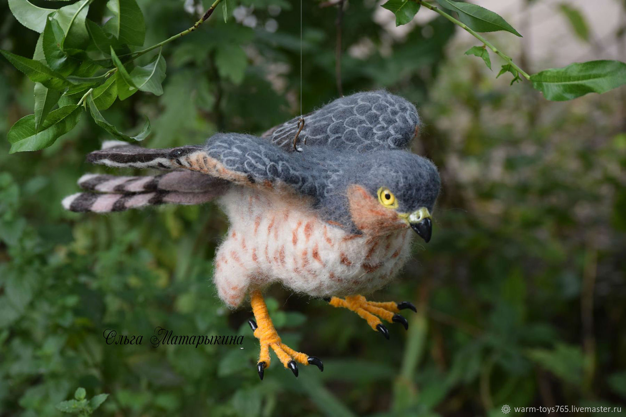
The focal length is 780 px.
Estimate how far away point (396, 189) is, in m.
0.448
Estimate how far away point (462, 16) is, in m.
0.498
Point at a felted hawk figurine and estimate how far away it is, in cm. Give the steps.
Location: (294, 206)
Edge pixels: (69, 197), (429, 212)
Apparent span = √((429 − 69)² + (212 − 197)²) = 360 px
Actual span ≈ 23.0 cm
Depth = focal length × actual span ÷ apparent span = 780 × 23.0 ÷ 360 = 49.8 cm
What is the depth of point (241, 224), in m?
0.536
